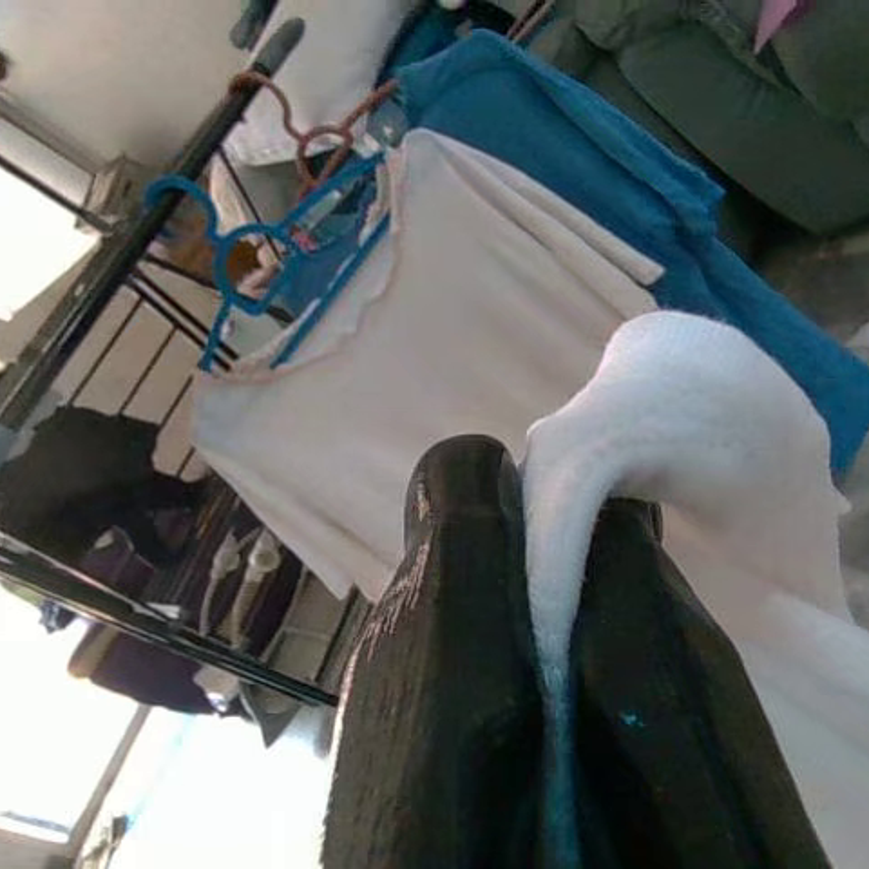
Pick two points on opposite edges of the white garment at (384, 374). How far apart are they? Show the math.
Actual span ≈ 43.3 cm
Edges: (255, 511), (555, 196)
Span in pixels = √((555 − 255)² + (511 − 196)²) = 435 px
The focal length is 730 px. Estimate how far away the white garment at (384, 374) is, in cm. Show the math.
Depth = focal length × actual span / span in pixels = 730 × 43.3 / 435 = 72.7 cm
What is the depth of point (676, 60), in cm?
96.6
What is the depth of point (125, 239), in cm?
61.3
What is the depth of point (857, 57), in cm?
83.3
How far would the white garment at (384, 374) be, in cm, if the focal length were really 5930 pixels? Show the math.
Depth = focal length × actual span / span in pixels = 5930 × 43.3 / 435 = 590.3 cm
